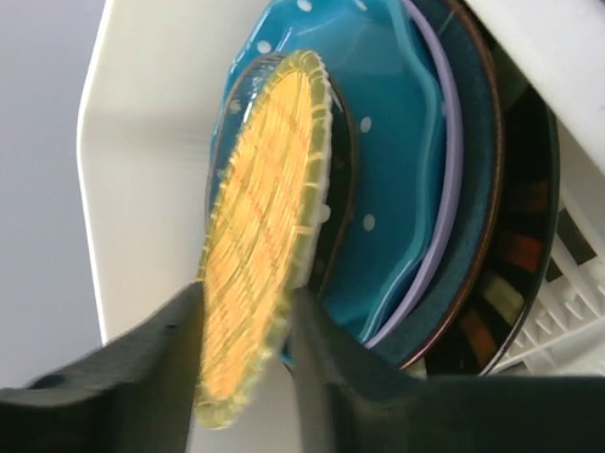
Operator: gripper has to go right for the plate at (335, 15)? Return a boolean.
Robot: true
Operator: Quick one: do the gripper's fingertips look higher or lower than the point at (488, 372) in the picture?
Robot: Higher.
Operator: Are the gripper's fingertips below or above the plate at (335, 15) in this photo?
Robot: Below.
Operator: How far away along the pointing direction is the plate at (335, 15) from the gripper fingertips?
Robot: 14.9 cm forward.
